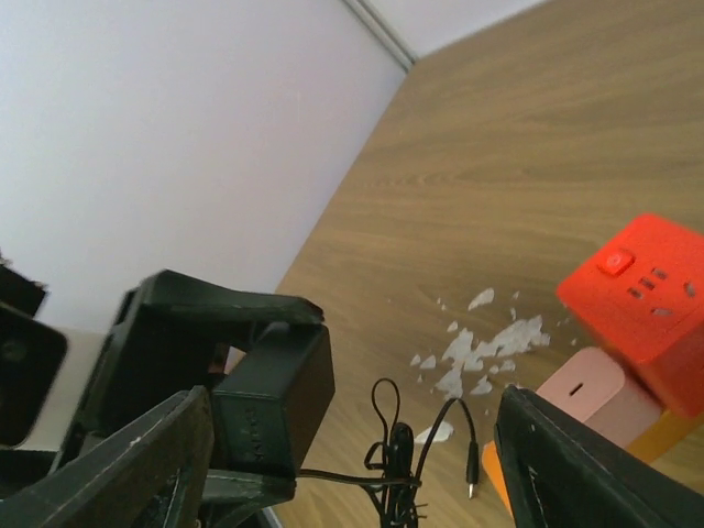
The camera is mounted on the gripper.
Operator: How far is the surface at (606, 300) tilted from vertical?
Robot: 88°
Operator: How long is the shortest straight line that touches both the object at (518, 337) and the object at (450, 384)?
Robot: 3.6 centimetres
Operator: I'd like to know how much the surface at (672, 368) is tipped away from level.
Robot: 89°
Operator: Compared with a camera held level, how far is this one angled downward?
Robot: 28°
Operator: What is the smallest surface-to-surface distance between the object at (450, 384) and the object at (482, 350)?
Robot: 1.9 centimetres
